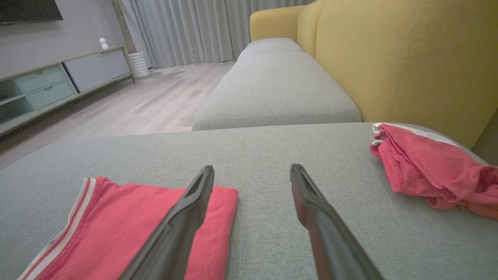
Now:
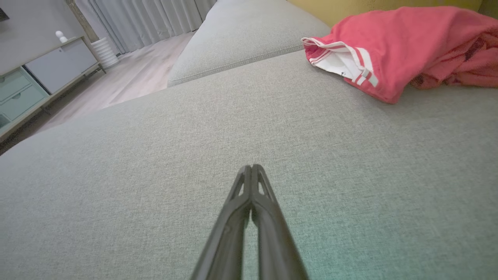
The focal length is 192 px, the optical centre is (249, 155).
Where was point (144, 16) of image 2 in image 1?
[182, 40]
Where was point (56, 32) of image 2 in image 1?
[100, 39]
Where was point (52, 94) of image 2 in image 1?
[80, 93]
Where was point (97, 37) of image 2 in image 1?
[135, 50]
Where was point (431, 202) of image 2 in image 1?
out of view
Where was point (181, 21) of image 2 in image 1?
[214, 51]
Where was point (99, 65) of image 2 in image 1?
[131, 74]
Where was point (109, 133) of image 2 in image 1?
[137, 175]
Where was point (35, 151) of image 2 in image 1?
[60, 169]
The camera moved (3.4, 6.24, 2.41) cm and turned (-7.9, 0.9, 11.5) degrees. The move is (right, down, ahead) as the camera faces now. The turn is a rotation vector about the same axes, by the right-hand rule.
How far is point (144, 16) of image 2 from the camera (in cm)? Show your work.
Same point in image 1: (182, 40)
Lens distortion: small
With the camera's turn undone = (182, 40) rotated by (7.9, -0.9, -11.5) degrees = (145, 18)
Shift in y = 18 - 16 = 2 px, too small to triangulate
Depth by eye: about 297.6 cm
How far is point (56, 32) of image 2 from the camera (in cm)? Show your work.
Same point in image 1: (100, 39)
Lens distortion: too large to triangulate
Depth by eye: about 213.2 cm
